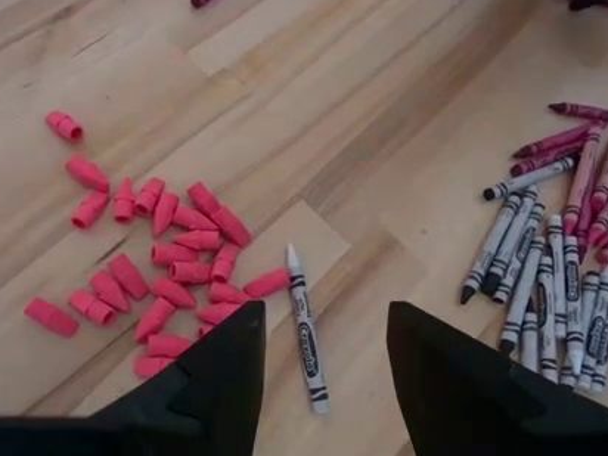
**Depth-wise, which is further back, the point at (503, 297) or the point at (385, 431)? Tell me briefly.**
My answer is the point at (503, 297).

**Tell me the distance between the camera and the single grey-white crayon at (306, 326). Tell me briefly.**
The depth is 10 inches.

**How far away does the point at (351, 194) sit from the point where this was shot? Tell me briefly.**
That's 12 inches.

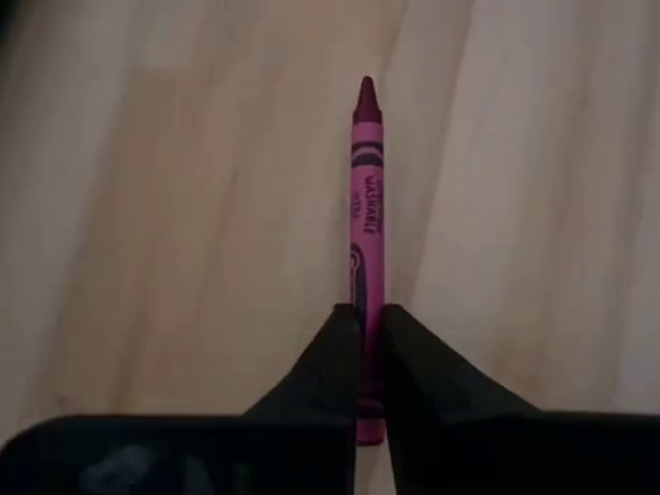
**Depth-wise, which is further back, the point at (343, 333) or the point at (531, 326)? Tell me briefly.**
My answer is the point at (531, 326).

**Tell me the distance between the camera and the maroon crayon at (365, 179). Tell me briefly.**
The depth is 4 inches.

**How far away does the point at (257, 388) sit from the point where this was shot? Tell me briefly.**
That's 5 inches.

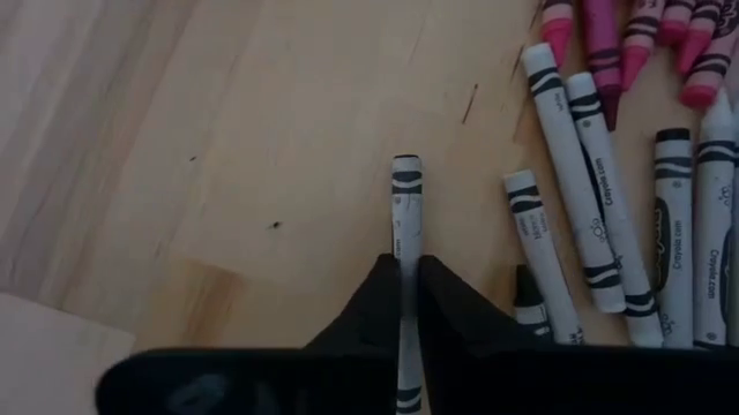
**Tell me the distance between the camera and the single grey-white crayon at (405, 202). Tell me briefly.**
The depth is 4 inches.

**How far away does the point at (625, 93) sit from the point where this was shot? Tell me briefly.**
That's 5 inches.

